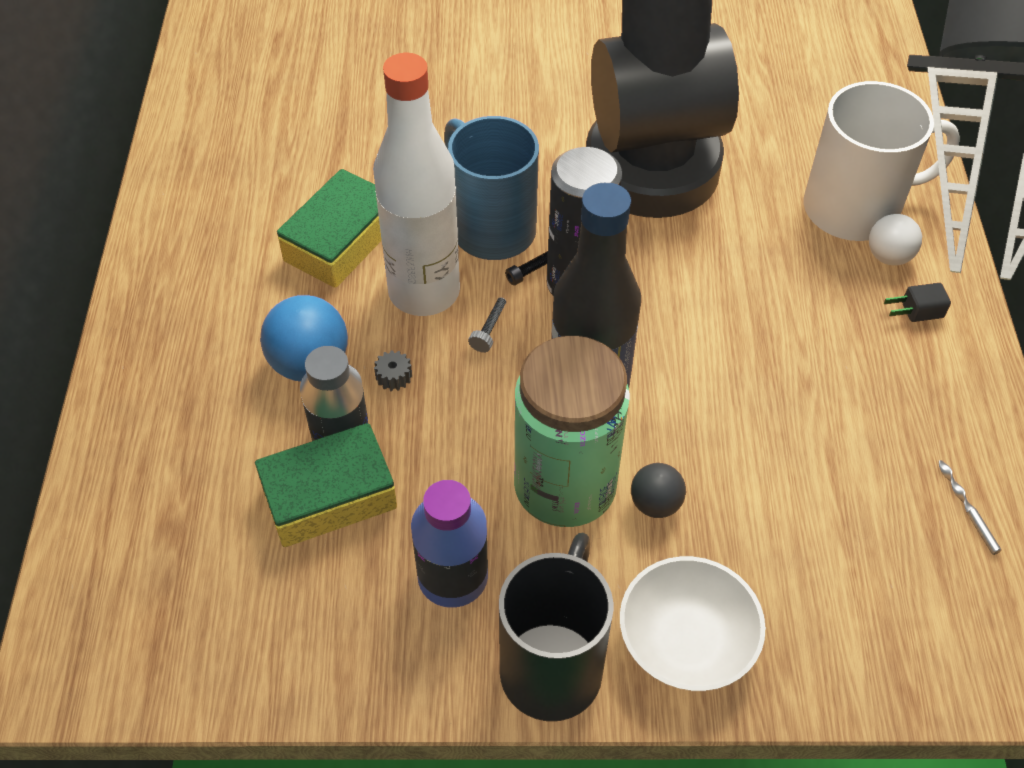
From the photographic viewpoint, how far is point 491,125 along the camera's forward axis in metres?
1.000

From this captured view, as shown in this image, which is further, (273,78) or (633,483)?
(273,78)

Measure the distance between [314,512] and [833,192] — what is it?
1.660 feet

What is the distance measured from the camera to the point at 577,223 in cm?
91.7

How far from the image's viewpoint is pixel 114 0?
1.264 m

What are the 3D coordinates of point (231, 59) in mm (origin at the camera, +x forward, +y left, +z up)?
(1181, 273, 316)

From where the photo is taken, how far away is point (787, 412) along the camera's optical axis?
3.082ft

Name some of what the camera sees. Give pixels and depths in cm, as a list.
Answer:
- ball (300,333): 90.5 cm
- mug (864,173): 98.3 cm

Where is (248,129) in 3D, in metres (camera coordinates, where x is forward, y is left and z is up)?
(1.124, 0.244, 0.235)

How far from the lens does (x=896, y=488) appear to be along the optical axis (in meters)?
0.900

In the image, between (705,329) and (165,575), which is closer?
(165,575)

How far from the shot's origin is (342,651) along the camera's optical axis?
82.3cm

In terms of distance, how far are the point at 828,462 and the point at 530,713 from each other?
0.300 m

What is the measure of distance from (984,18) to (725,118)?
1.518ft

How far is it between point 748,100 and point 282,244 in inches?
18.26

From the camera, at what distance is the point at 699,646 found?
32.35 inches

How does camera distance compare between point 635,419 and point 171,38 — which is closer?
point 635,419

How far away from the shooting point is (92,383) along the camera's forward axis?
95.3 cm
